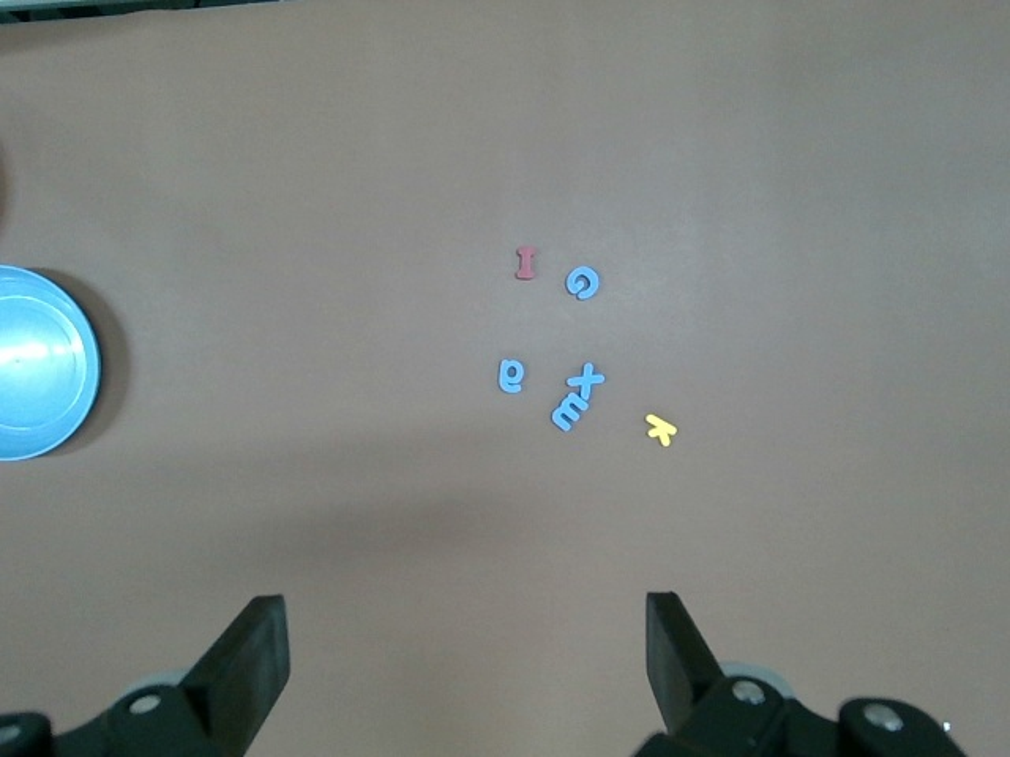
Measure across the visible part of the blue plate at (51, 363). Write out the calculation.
Actual size ~ 17.3 cm
Opposite edges: (50, 281), (50, 450)
Size in pixels = 450 - 281 = 169 px
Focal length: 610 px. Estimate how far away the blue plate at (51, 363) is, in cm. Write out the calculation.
Depth = focal length * actual size / size in pixels = 610 * 17.3 / 169 = 62.4 cm
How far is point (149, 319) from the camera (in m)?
0.63
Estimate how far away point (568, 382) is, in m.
0.63
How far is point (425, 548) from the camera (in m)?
0.64
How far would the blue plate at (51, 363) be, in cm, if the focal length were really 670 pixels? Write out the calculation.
Depth = focal length * actual size / size in pixels = 670 * 17.3 / 169 = 68.6 cm
